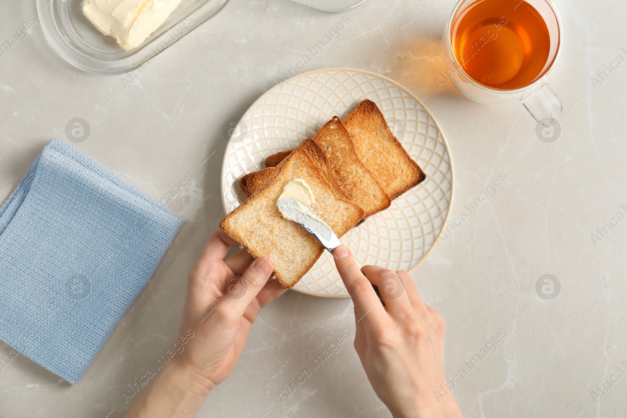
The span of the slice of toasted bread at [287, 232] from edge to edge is 9.1 centimeters.
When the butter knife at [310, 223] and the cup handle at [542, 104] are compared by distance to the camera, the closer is the butter knife.
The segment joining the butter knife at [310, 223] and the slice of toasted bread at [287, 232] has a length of 2.4 centimeters.
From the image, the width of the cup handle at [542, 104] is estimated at 3.2 centimeters.
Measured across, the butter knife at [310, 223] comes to 1.6 centimeters.
